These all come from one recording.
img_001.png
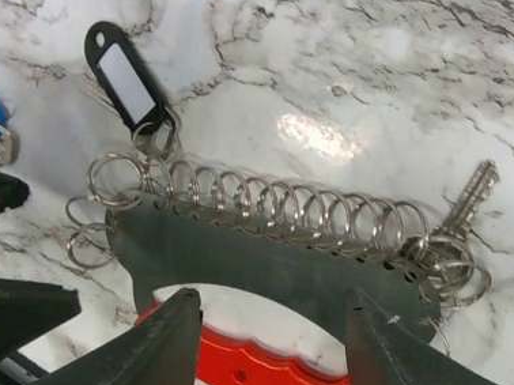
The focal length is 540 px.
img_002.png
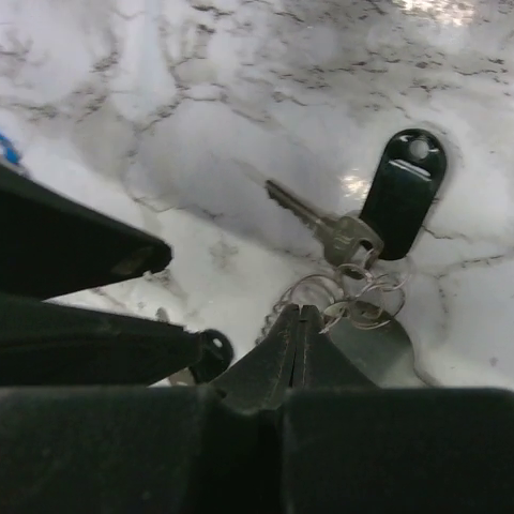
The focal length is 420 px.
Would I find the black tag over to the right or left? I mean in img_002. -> right
